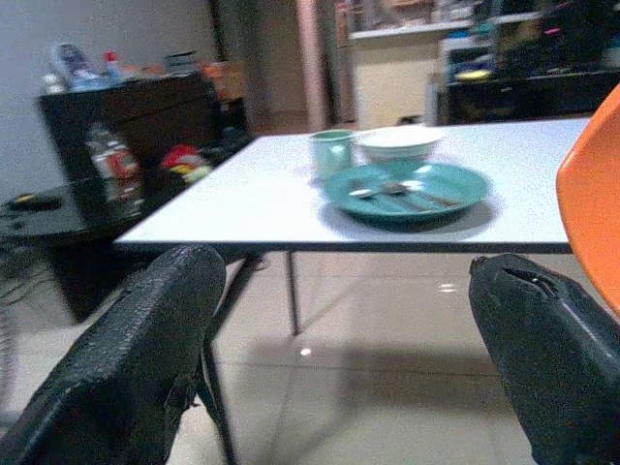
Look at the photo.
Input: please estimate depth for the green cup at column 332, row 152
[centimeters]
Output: 68.6 cm.
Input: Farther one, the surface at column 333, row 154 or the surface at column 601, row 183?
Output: The surface at column 333, row 154.
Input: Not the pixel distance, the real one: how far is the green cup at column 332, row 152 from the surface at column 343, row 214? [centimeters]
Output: 15.8 cm.
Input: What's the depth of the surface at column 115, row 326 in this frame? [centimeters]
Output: 6.3 cm.
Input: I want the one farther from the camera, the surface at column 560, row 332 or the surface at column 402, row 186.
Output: The surface at column 402, row 186.
